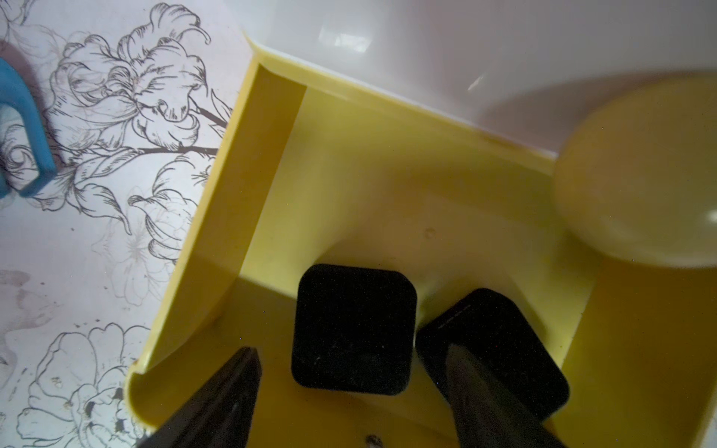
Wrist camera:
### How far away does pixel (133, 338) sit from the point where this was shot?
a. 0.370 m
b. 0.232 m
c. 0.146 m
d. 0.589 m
c

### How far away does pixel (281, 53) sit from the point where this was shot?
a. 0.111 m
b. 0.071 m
b

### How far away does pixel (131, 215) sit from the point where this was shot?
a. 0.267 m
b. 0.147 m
b

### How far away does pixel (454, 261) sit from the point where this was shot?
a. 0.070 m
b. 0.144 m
b

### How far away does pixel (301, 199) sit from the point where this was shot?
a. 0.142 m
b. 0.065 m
a

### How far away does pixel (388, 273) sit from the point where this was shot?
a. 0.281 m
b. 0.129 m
b

